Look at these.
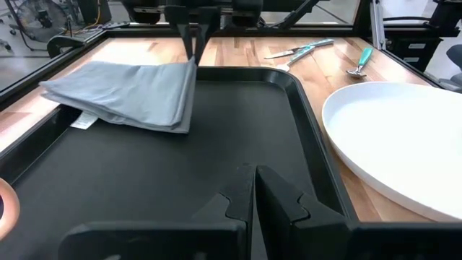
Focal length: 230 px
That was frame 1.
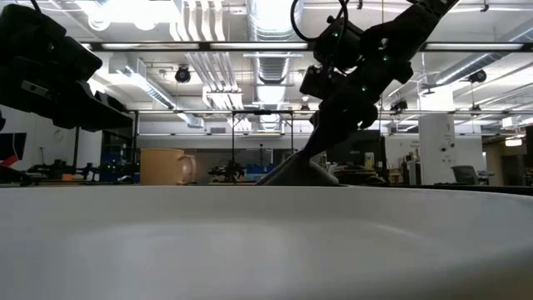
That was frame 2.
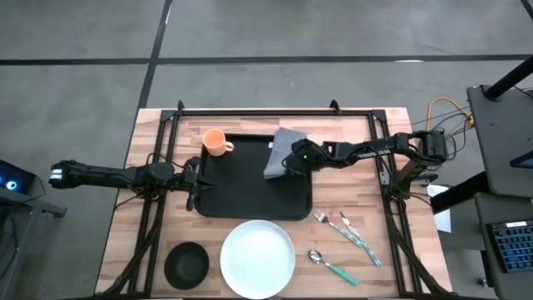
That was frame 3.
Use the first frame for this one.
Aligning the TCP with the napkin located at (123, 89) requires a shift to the left.
